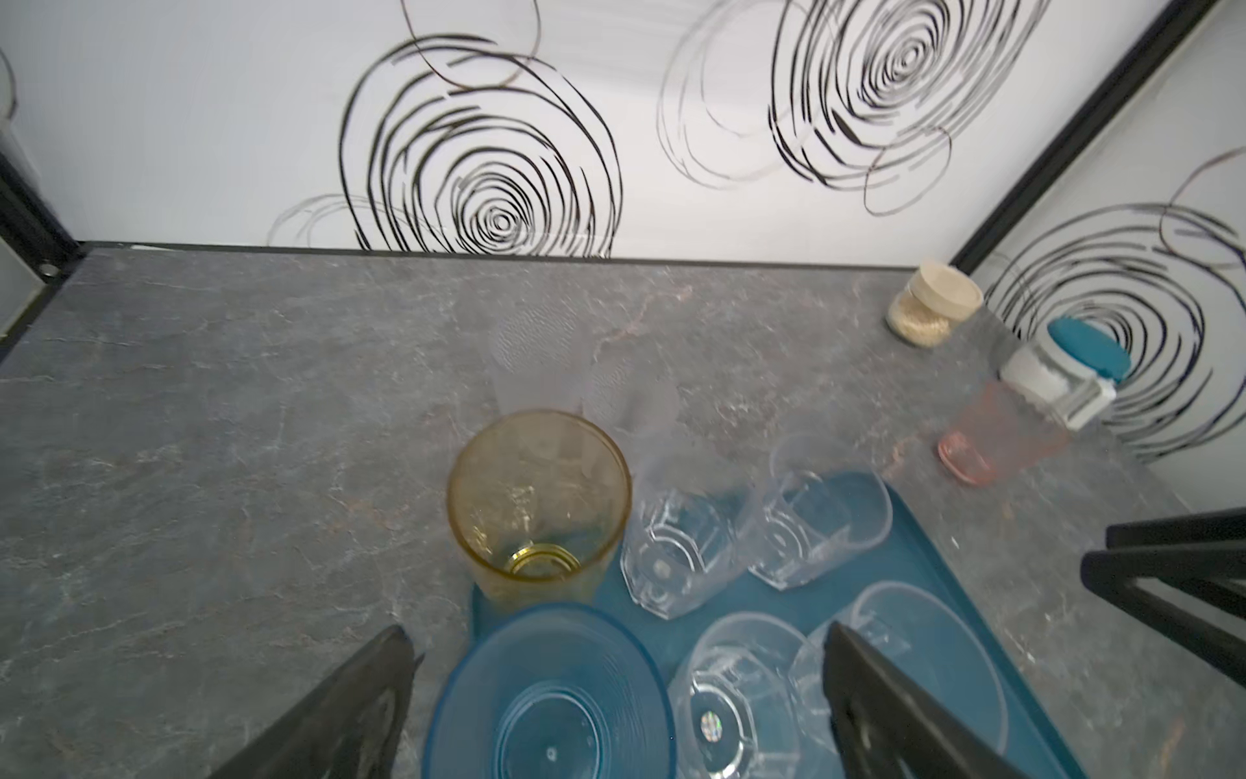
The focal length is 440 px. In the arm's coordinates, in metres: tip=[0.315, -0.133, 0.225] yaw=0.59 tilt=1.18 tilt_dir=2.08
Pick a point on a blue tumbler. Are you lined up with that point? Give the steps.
Blue tumbler: at (551, 707)
Going straight down, the gripper lands at: (548, 741)
Offset right in the image ~ 0.000 m
Offset up in the image ~ 0.017 m
Image right, in the arm's axes = (cos(yaw), sin(yaw)) = (cos(0.59), sin(0.59)) = (0.831, 0.556)
Image up, in the arm's axes = (-sin(yaw), cos(yaw)) = (-0.556, 0.831)
Move = offset right * image right + offset up * image up = 0.000 * (0.831, 0.556) + 0.017 * (-0.556, 0.831) = (-0.009, 0.014) m
Target = tip + move = (0.315, -0.133) + (-0.009, 0.014) = (0.306, -0.119) m
Length of the move = sqrt((-0.009)**2 + 0.014**2) = 0.017 m
Lined up (within 0.02 m)? 0.017 < 0.02, so yes
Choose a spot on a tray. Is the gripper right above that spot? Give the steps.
Tray: at (906, 558)
Going straight down, the gripper lands at: (548, 741)
Offset right in the image ~ 0.295 m
Offset up in the image ~ 0.119 m
Image right, in the arm's axes = (cos(yaw), sin(yaw)) = (cos(0.59), sin(0.59)) = (0.831, 0.556)
Image up, in the arm's axes = (-sin(yaw), cos(yaw)) = (-0.556, 0.831)
Move = offset right * image right + offset up * image up = 0.295 * (0.831, 0.556) + 0.119 * (-0.556, 0.831) = (0.179, 0.263) m
Target = tip + move = (0.315, -0.133) + (0.179, 0.263) = (0.494, 0.130) m
Length of the move = sqrt(0.179**2 + 0.263**2) = 0.318 m
Lined up (within 0.02 m)? 0.318 >= 0.02, so no
